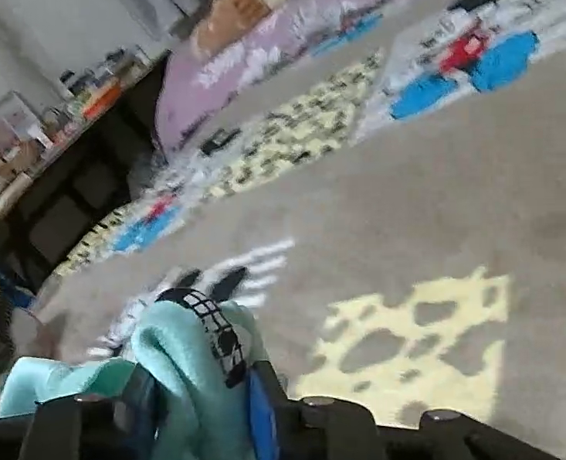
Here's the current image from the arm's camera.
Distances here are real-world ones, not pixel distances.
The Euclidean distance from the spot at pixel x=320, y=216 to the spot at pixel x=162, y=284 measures 24.6 cm.
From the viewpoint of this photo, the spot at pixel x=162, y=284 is 68.3 cm away.
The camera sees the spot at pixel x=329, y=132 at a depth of 71.6 cm.
